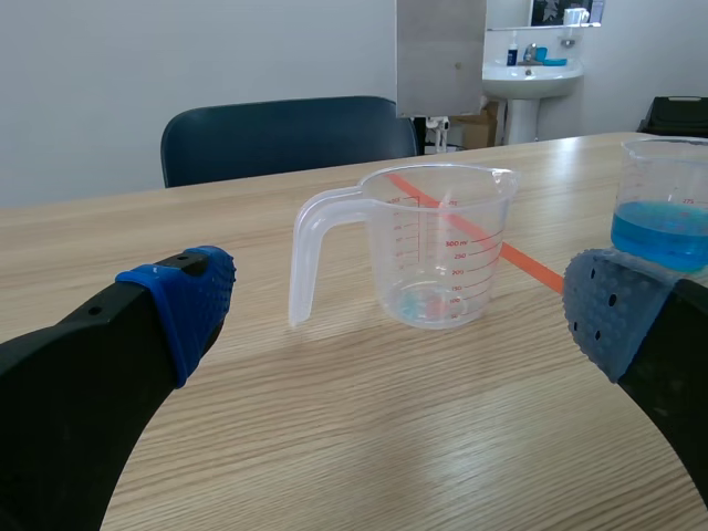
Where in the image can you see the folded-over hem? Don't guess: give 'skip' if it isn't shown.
skip
